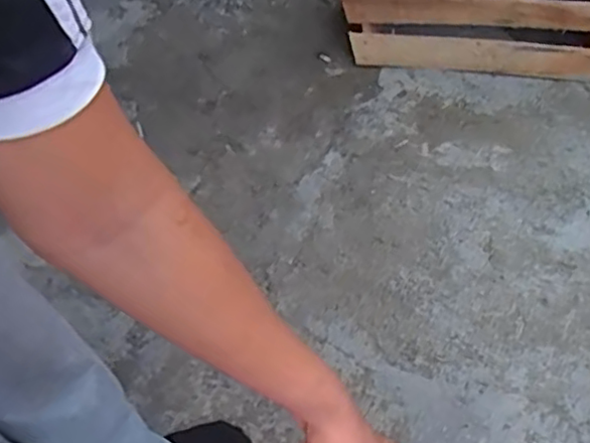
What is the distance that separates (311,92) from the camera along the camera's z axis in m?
1.454

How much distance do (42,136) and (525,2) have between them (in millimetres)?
1095

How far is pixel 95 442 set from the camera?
822 millimetres

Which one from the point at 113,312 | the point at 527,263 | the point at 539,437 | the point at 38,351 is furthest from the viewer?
the point at 113,312

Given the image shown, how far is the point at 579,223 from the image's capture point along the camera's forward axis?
3.528 feet

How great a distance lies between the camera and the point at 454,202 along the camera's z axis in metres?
1.185

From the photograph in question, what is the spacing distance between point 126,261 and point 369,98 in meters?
1.117

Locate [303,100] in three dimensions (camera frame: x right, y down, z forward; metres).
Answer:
(0.030, -0.281, 1.443)

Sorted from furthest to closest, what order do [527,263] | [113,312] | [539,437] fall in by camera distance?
1. [113,312]
2. [527,263]
3. [539,437]

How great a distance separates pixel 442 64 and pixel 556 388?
75.3 cm

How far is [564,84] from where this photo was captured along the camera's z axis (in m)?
1.250

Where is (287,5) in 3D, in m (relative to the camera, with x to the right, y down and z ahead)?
(-0.007, -0.547, 1.588)

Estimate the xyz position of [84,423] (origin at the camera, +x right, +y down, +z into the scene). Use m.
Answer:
(-0.236, 0.236, 0.785)

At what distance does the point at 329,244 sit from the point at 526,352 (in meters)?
0.428

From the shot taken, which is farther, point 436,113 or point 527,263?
point 436,113

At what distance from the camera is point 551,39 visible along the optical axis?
1.211 metres

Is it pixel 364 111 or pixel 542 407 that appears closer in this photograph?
pixel 542 407

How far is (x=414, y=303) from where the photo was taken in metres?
1.088

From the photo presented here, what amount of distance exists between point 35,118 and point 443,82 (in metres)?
1.178

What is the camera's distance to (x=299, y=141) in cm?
138.6

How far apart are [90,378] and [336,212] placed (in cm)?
58.8

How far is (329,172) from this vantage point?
1.319m

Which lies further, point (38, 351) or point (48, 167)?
point (38, 351)
